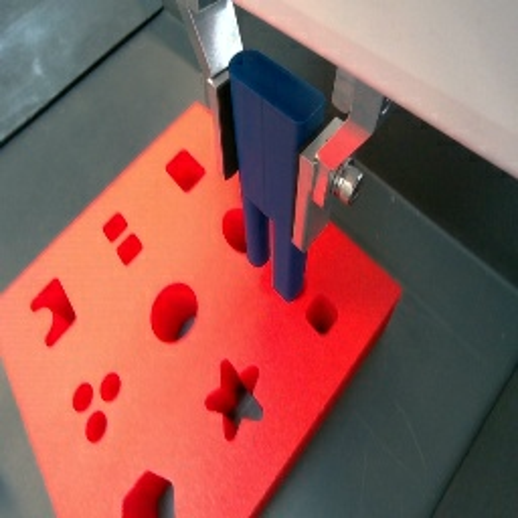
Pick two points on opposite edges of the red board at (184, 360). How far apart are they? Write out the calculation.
True size ≈ 23.3 cm
Opposite edges: (55, 243), (292, 458)
Size in pixels = √((292 - 55)² + (458 - 243)²) = 320 px
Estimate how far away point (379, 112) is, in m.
0.090
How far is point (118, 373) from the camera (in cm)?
21.8
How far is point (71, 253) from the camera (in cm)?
26.4
